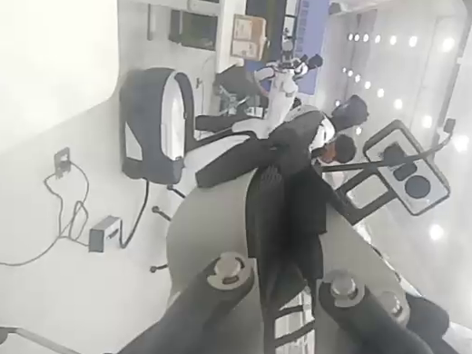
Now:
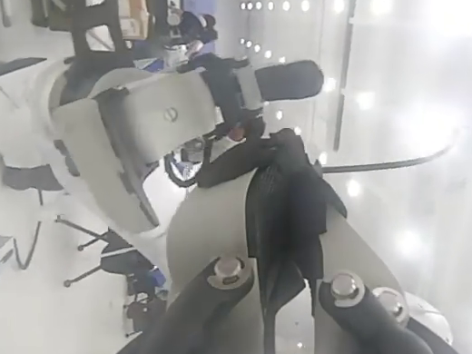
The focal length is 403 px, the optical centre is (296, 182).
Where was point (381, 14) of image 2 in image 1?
out of view
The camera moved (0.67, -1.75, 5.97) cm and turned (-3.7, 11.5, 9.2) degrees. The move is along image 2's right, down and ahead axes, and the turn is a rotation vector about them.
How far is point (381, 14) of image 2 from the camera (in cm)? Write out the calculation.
In image 1: out of view, so can't triangulate
Estimated depth ≈ 569.1 cm
